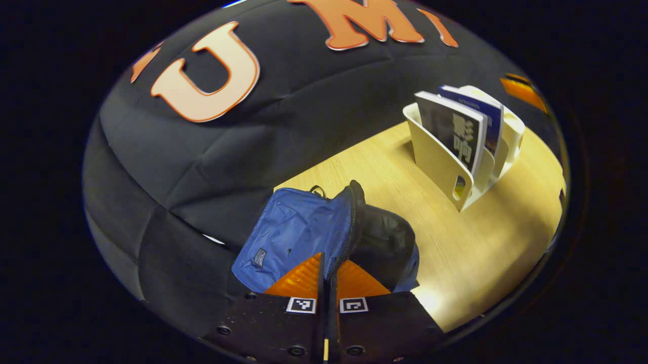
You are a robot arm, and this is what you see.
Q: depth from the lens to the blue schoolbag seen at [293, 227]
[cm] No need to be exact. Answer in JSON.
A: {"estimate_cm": 36}
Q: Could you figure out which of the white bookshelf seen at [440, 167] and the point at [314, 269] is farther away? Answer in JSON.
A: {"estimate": "white bookshelf seen at [440, 167]"}
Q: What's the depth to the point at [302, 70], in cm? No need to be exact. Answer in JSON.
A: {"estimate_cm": 31}
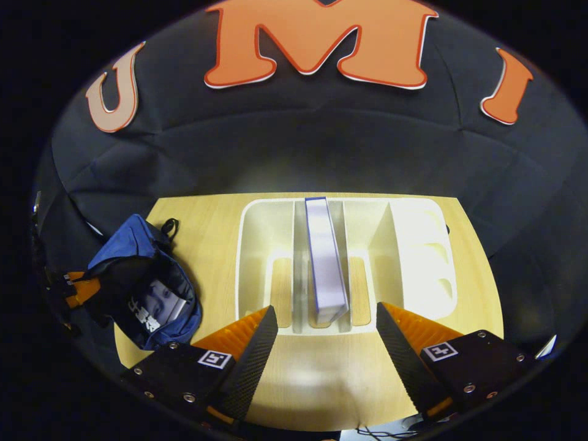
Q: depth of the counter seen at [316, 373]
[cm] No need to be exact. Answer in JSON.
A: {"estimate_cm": 28}
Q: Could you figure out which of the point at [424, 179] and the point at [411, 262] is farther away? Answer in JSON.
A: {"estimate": "point at [424, 179]"}
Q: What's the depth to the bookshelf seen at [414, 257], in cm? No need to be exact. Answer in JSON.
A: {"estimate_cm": 26}
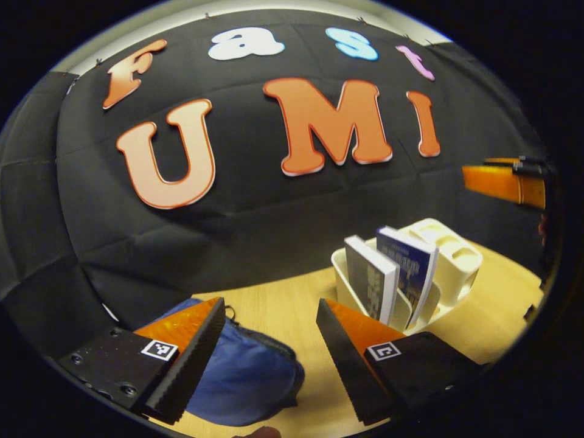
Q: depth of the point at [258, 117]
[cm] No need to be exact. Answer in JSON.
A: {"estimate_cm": 43}
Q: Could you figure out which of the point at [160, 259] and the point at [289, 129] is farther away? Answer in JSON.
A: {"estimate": "point at [160, 259]"}
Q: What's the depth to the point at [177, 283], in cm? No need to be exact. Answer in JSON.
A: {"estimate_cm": 62}
